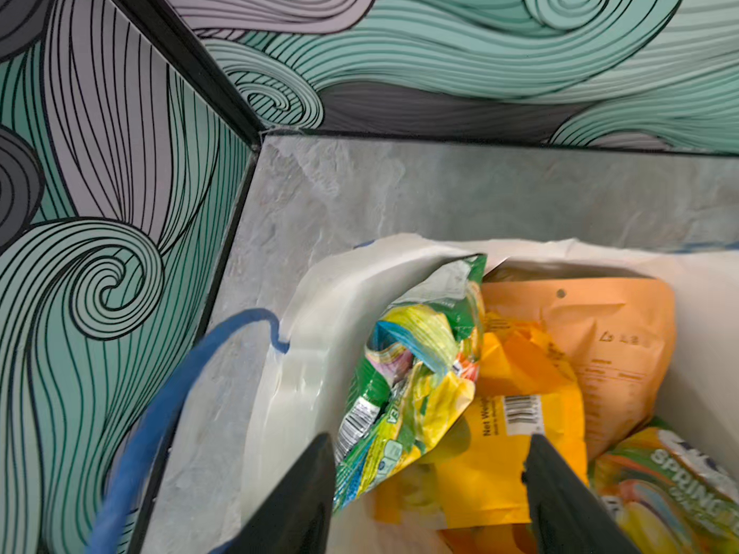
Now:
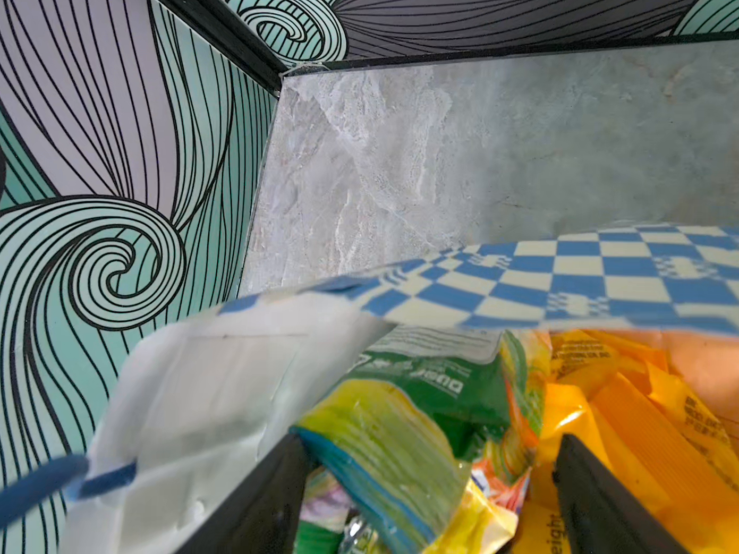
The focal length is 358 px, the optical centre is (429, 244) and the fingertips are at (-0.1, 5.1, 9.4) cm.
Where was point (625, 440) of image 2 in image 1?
[517, 363]
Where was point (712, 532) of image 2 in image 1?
[556, 401]
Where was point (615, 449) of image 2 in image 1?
[513, 367]
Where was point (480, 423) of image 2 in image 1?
[460, 329]
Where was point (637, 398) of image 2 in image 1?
[524, 341]
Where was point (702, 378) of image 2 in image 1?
[559, 340]
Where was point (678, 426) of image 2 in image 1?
[544, 355]
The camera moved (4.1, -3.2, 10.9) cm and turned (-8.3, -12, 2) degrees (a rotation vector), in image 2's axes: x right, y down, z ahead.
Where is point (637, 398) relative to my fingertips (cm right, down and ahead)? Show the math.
Same point in image 1: (524, 341)
Lens distortion: small
Corrected for the turn = (524, 341) rotated by (8.3, 12, -2) degrees = (609, 288)
Shift in y = 288 − 398 = -110 px
Pixels from centre = 288 − 244 = 44 px
Depth = (focal length × move down − pixels from centre × move ahead) / shift = (358 × (-3.2) − 44 × 10.9) / (-110) = (-1145.6 − 479.6) / (-110) = -1625.2 / (-110) = 14.8 cm
Right of the camera ≈ 8.7 cm
Down from the camera ≈ 5.9 cm
From the fingertips = (right, down, depth) − fingertips = (8.7, 5.9, 14.8) − (-0.1, 5.1, 9.4) = (8.8, 0.8, 5.4) cm
Between the fingers? no
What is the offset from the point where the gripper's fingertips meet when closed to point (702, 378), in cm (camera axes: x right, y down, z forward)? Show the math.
Same point in image 1: (559, 340)
Lens distortion: small
Corrected for the turn = (559, 340) rotated by (8.3, 12, -2) degrees = (650, 287)
Shift in y = 287 − 378 = -91 px
Pixels from centre = 287 − 244 = 43 px
Depth = (focal length × move down − pixels from centre × move ahead) / shift = (358 × (-3.2) − 43 × 10.9) / (-91) = (-1145.6 − 468.7) / (-91) = -1614.3 / (-91) = 17.7 cm
Right of the camera ≈ 13.5 cm
Down from the camera ≈ 6.2 cm
From the fingertips = (right, down, depth) − fingertips = (13.5, 6.2, 17.7) − (-0.1, 5.1, 9.4) = (13.6, 1.1, 8.3) cm
Between the fingers? no
